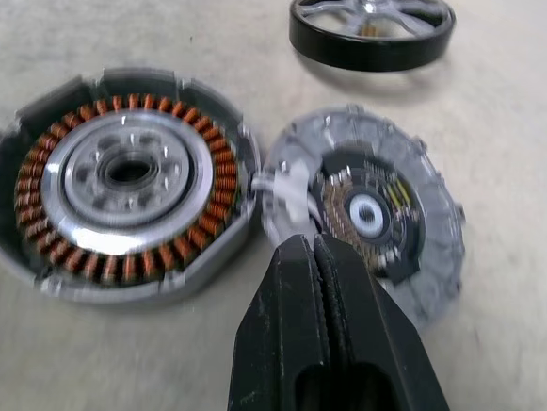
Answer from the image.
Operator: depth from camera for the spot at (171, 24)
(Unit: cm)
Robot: 19.4
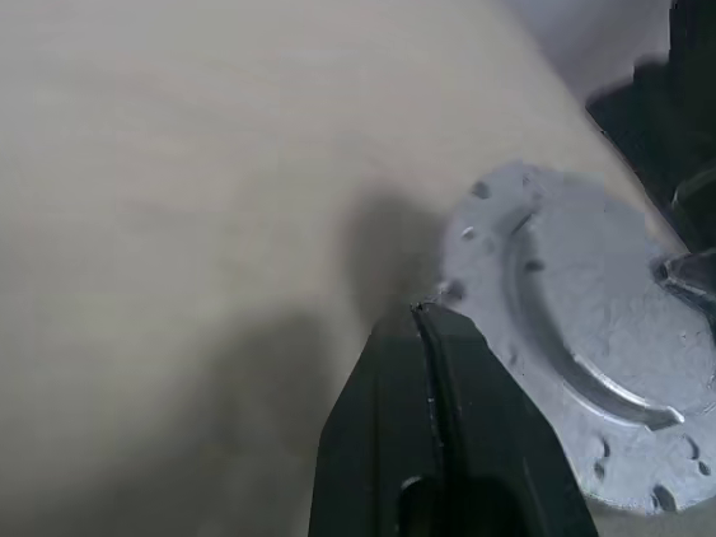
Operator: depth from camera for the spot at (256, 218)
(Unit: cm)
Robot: 14.4
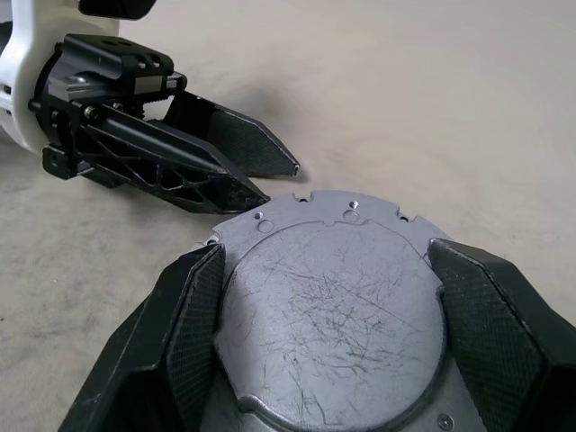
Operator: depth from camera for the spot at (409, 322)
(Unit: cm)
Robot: 8.5
